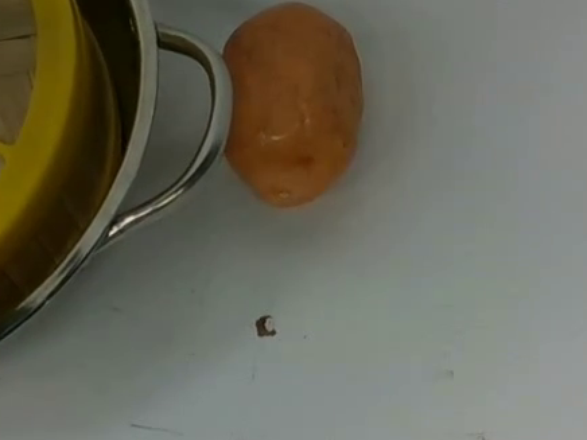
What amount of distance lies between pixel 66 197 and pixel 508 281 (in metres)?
0.186

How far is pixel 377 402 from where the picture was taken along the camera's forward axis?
49.3 centimetres

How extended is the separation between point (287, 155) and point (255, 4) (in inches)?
4.79

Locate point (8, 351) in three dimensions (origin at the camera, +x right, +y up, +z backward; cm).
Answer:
(-12.2, -5.6, -51.7)

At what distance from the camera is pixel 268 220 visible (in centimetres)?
53.4

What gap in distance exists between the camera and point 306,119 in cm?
49.0

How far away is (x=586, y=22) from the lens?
566 mm

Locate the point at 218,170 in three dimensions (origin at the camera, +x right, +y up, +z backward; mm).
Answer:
(-34, 22, -547)

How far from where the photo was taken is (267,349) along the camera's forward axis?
50.7cm

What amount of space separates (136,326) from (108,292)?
0.068 feet

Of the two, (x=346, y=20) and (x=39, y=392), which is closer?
(x=39, y=392)

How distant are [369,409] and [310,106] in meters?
0.125

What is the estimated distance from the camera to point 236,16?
0.585 meters

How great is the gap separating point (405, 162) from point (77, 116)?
15.3 cm

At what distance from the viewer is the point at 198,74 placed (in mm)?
571

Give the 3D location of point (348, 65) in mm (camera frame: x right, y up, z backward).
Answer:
(23, 65, -513)

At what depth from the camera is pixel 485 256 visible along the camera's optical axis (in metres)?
0.519

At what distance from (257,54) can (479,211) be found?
4.62 inches

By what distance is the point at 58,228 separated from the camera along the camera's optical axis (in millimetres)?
462

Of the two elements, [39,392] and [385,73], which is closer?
[39,392]
